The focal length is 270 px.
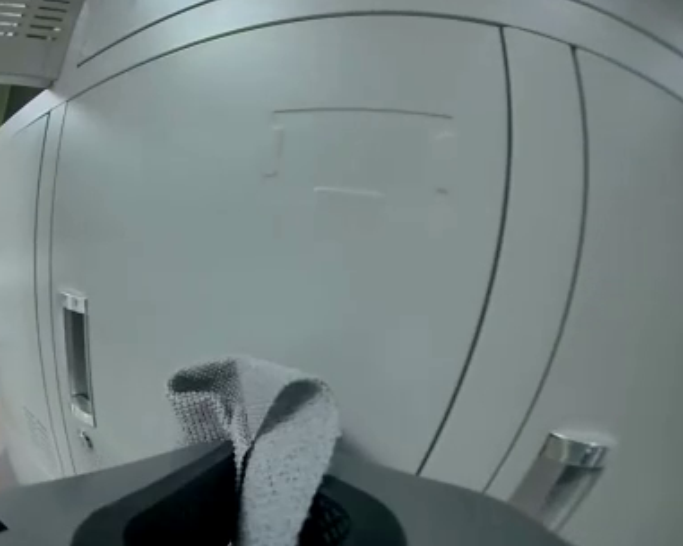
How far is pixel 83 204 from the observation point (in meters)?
0.12

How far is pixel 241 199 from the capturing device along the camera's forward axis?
104mm

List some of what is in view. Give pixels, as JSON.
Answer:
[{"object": "cloth", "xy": [273, 443]}]

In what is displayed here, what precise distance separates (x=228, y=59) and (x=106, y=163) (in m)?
0.09

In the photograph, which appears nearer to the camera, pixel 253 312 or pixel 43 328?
pixel 253 312

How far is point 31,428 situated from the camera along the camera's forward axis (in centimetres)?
14.9

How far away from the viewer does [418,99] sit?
0.310ft

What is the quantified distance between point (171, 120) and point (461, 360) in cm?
16.3

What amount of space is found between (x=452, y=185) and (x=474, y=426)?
88 millimetres

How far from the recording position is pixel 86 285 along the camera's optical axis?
120 millimetres

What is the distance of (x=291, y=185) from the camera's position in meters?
0.10

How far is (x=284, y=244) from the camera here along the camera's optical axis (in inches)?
4.05

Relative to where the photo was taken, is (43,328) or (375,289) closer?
(375,289)

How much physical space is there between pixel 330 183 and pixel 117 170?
0.391ft

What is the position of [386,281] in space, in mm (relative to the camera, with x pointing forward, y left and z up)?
(99, -16, -3)

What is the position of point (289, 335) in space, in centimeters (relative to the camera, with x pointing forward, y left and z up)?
(10.4, 2.0, -2.5)

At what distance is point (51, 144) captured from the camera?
0.12 metres
